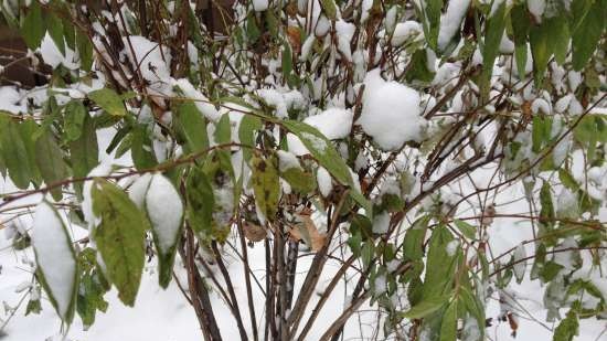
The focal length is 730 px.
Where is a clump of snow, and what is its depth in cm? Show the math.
Location: (54, 255)
Endpoints: (42, 201), (65, 316)
Span in the image = sqrt((65 - 42)^2 + (316 - 201)^2) = 117 px
Real span: about 6.9 cm
Distance from the camera = focal length * real span / span in the image = 730 * 6.9 / 117 = 43.1 cm
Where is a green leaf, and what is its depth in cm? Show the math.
Location: (119, 237)
Endpoints: (108, 181), (132, 305)
Span in the image = sqrt((132 - 108)^2 + (305 - 181)^2) = 126 px
Real span: about 7.6 cm
Distance from the camera = focal length * real span / span in the image = 730 * 7.6 / 126 = 44.0 cm
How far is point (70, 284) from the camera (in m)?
0.43
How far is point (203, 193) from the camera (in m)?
0.52
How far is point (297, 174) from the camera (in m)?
0.58
